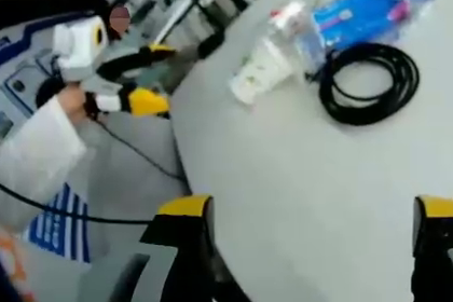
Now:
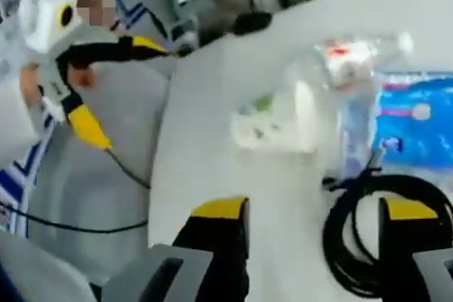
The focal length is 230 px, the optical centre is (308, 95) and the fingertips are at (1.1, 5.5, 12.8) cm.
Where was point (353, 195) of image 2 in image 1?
[328, 76]
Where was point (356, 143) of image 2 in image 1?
[315, 52]
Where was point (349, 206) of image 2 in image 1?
[329, 83]
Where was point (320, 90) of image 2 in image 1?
[280, 45]
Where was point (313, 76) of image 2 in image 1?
[272, 37]
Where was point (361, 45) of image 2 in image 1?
[294, 3]
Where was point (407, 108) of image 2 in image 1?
[335, 17]
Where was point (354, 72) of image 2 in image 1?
[297, 21]
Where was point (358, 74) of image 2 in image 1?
[300, 22]
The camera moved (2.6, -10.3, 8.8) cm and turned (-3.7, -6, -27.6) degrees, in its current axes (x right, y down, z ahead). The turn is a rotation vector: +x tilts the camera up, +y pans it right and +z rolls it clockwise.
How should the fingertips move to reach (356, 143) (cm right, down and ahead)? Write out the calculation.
Match in image 1: (315, 52)
Lens distortion: small
Without the rotation = (315, 52) rotated by (3.7, 6, 27.6) degrees = (362, 51)
Shift in y = 51 - 143 = -92 px
Pixels from centre = 51 - 95 = -44 px
Depth = (focal length · move down - pixels from centre · move ahead) / shift = (230 · (-10.3) - (-44) · 8.8) / (-92) = (-2369 - (-387.2)) / (-92) = -1981.8 / (-92) = 21.5 cm
Right of the camera ≈ 4.6 cm
Down from the camera ≈ 4.7 cm
Offset = (right, down, depth) - fingertips = (4.6, 4.7, 21.5) - (1.1, 5.5, 12.8) = (3.5, -0.8, 8.7) cm
Between the fingers? no
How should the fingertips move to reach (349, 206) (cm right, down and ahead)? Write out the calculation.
Match in image 1: (329, 83)
Lens distortion: too large to triangulate
Depth by eye ≈ 17.0 cm
Right of the camera ≈ 3.3 cm
Down from the camera ≈ 9.1 cm
Offset = (right, down, depth) - fingertips = (3.3, 9.1, 17.0) - (1.1, 5.5, 12.8) = (2.2, 3.6, 4.2) cm
Between the fingers? no
